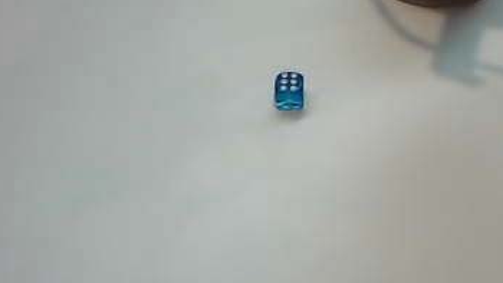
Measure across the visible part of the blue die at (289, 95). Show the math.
True size ~ 1.5 cm
Edges: (289, 72), (289, 109)
Size in the image = 109 - 72 = 37 px
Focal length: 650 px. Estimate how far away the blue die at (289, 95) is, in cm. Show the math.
Depth = focal length * true size / size in the image = 650 * 1.5 / 37 = 26.4 cm
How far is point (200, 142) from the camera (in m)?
0.258
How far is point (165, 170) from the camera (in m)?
0.251
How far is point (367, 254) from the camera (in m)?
0.233
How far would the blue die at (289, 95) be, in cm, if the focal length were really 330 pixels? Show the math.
Depth = focal length * true size / size in the image = 330 * 1.5 / 37 = 13.4 cm
